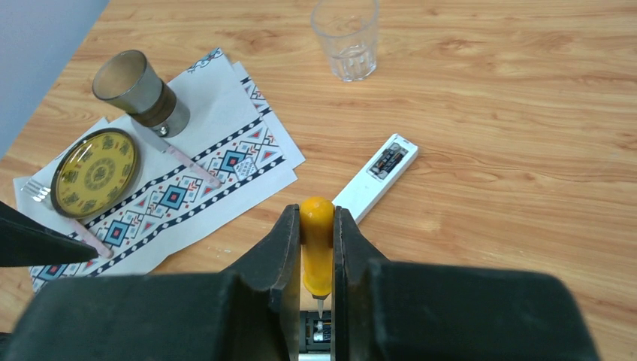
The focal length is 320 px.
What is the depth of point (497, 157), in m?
0.360
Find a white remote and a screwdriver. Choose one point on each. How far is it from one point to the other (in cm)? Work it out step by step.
White remote: pixel (390, 162), depth ≈ 36.9 cm
Screwdriver: pixel (317, 207), depth ≈ 13.8 cm
Offset in the image plane ≈ 9.0 cm
Depth offset = 36.9 − 13.8 = 23.1 cm
Total distance = √(offset in the image plane² + depth offset²) = √(9.0² + 23.1²) = 24.8 cm
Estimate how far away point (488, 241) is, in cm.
32.7
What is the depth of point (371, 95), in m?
0.437
